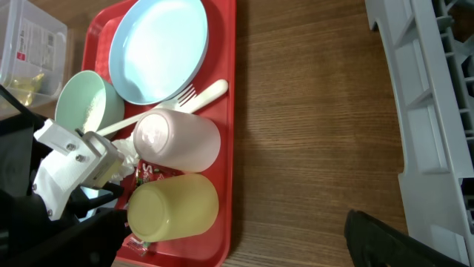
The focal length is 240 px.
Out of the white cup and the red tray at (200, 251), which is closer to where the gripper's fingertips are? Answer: white cup
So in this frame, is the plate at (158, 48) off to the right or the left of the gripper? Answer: left
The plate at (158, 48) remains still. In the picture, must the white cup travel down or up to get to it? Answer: up
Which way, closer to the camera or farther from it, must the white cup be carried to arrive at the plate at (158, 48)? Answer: farther
